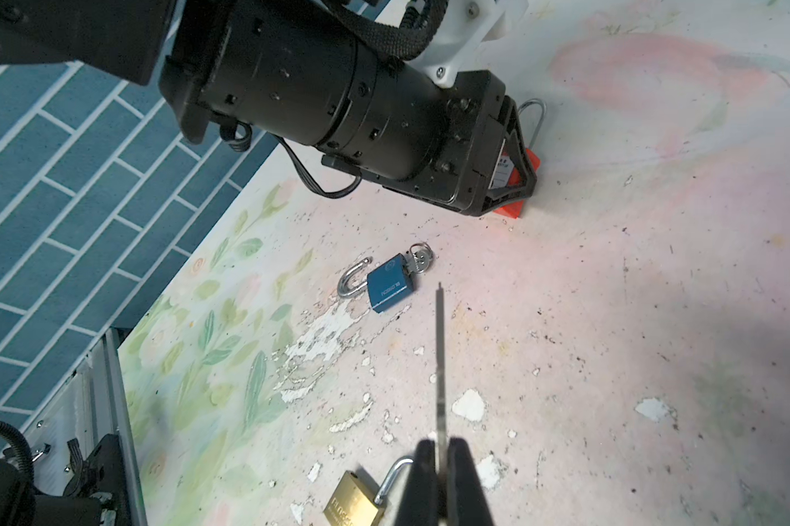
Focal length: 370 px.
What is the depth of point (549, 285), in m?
0.247
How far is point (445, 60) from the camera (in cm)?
20.5
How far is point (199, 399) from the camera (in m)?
0.371
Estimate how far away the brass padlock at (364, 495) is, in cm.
24.2
